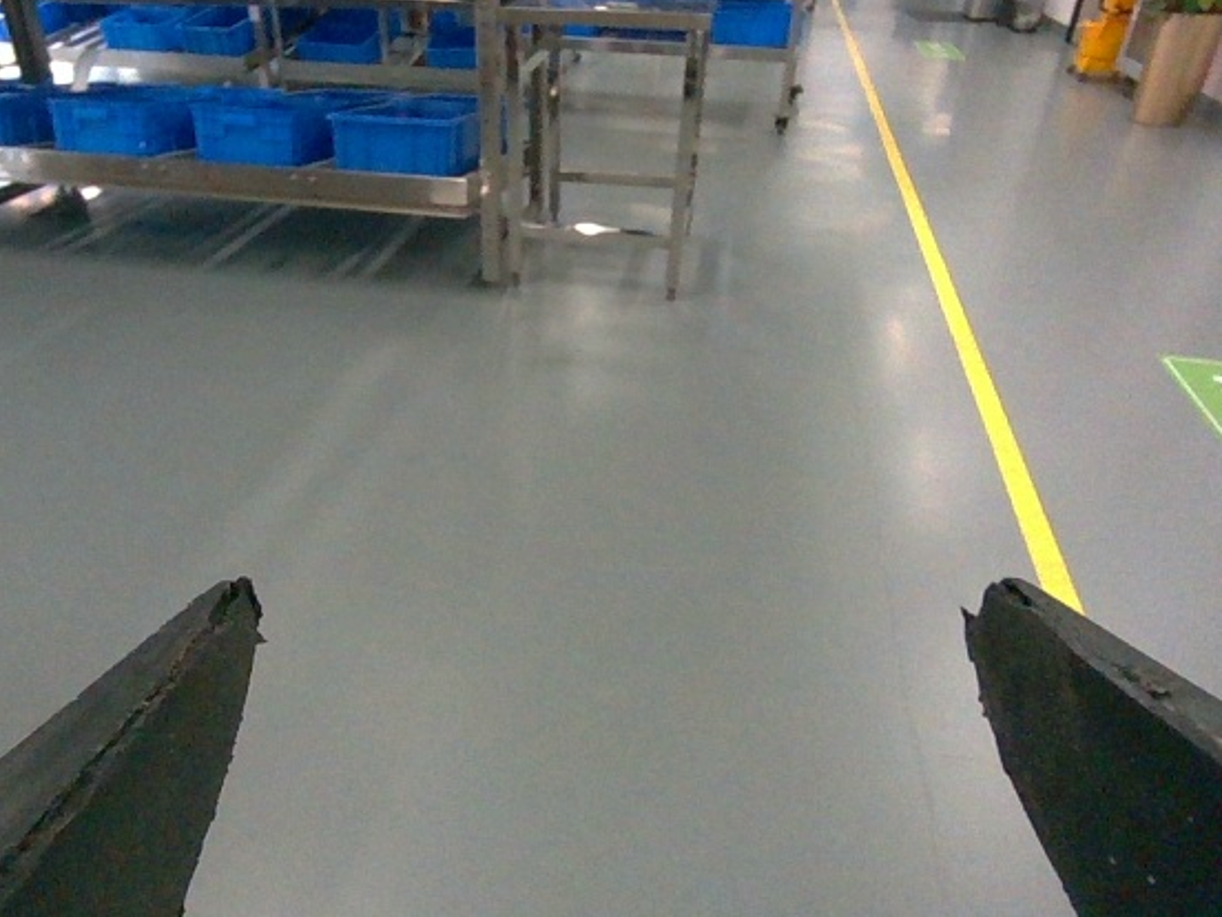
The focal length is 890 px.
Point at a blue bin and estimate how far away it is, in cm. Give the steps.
Pixel: (412, 136)
Endpoints: (335, 136), (479, 136)
Span in pixels = 479 - 335 = 144 px
Real span: about 39.0 cm
Distance = focal length * real span / span in pixels = 890 * 39.0 / 144 = 241.0 cm
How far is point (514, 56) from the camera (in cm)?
232.5
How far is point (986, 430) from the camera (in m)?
1.967
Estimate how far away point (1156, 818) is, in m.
0.075
